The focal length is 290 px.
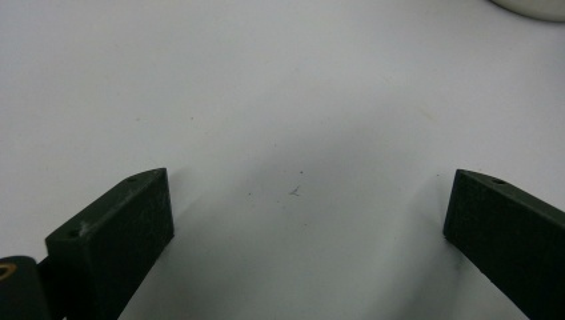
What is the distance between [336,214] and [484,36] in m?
0.119

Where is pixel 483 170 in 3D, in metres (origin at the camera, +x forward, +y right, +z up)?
(0.109, 0.076, -0.004)

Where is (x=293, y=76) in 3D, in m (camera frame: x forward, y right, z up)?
(0.130, 0.005, 0.037)

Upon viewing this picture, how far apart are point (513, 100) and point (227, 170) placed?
0.125 m

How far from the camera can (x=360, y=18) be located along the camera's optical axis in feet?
0.482

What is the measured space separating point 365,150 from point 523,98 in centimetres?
7.6

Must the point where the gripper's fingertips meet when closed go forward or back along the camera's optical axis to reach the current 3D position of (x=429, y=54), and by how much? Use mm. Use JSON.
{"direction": "forward", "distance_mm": 22}

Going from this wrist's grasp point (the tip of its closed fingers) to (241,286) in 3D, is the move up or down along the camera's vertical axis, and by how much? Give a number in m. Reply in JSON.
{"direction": "down", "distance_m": 0.033}

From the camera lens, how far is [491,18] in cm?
14.7

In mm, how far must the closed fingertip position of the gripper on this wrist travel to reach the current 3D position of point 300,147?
13

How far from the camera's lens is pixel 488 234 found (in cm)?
7.1

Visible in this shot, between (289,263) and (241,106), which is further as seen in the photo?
(241,106)

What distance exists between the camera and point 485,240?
0.238 ft

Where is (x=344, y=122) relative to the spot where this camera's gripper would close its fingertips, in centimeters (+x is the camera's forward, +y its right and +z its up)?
(0.5, 1.6, 2.3)

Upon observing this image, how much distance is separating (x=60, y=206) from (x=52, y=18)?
0.353ft

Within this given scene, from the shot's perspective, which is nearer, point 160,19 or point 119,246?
point 119,246

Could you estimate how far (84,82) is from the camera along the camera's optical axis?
0.128 m

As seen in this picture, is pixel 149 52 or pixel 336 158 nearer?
pixel 336 158

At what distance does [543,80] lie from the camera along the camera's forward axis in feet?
0.422

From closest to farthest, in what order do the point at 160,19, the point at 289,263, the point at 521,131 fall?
the point at 289,263 < the point at 521,131 < the point at 160,19

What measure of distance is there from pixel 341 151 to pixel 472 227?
1.98 inches

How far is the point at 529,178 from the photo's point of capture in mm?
108

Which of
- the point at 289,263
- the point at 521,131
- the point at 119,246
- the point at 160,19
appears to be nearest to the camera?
the point at 119,246

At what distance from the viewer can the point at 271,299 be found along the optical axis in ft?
0.296

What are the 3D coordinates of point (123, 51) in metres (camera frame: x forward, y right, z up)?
(0.137, -0.076, 0.052)

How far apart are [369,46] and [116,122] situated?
0.118 metres

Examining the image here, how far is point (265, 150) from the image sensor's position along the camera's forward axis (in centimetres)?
11.3
